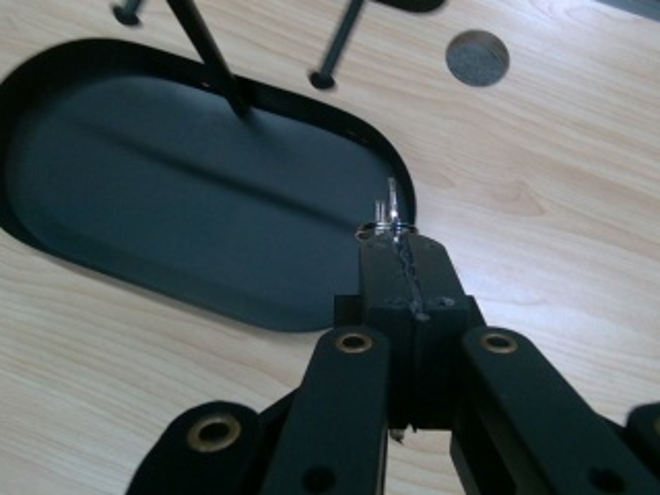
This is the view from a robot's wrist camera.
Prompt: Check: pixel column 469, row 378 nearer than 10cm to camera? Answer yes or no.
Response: Yes.

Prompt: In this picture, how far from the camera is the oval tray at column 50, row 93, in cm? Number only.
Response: 34.0

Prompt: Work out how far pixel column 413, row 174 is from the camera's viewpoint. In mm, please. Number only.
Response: 320

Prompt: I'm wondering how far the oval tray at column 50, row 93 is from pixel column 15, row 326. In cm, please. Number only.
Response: 16.8

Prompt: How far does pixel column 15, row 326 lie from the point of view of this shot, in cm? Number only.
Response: 31.3

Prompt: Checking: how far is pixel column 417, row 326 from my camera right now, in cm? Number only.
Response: 8.2

